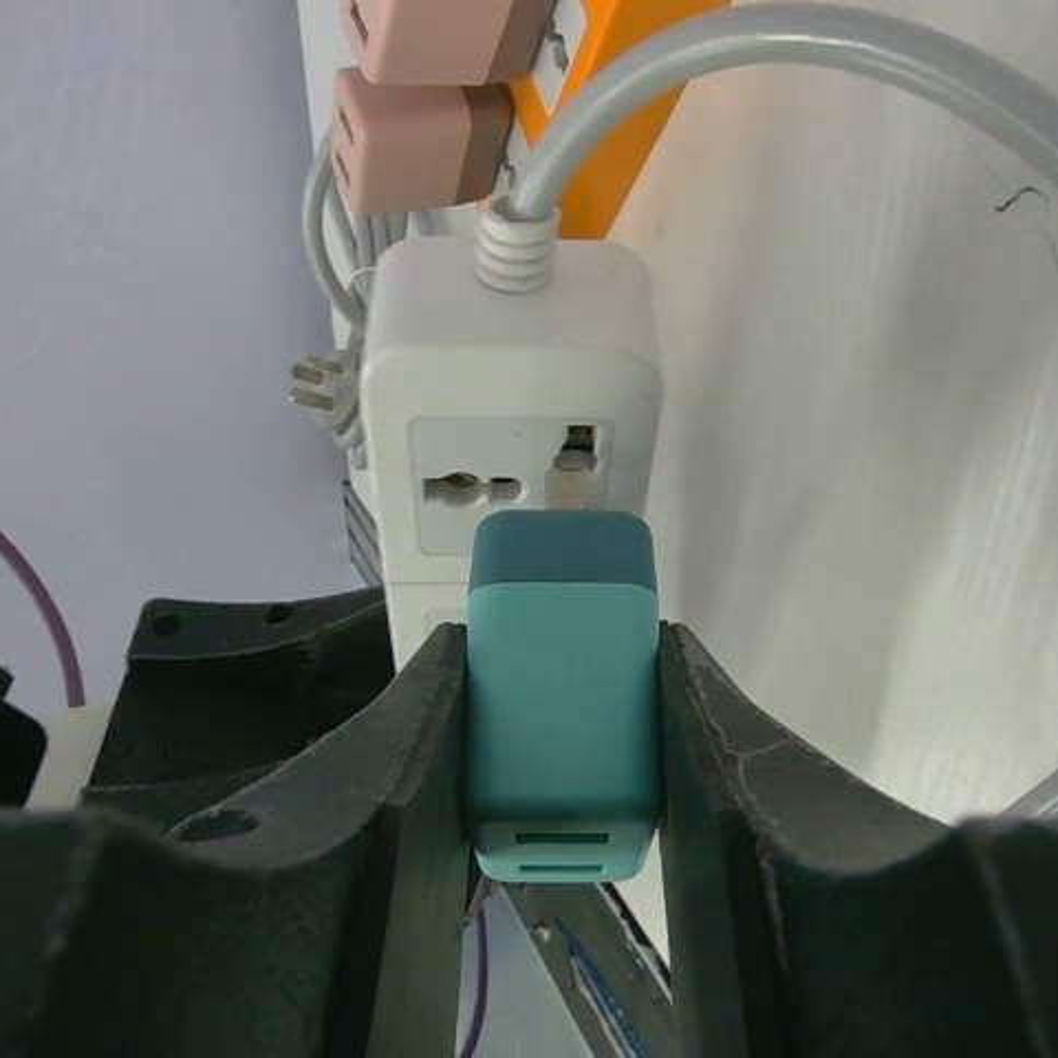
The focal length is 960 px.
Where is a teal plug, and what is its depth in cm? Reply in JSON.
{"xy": [563, 792], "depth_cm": 11.9}
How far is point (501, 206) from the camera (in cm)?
14.5
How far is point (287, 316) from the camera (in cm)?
74.6
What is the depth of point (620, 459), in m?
0.160
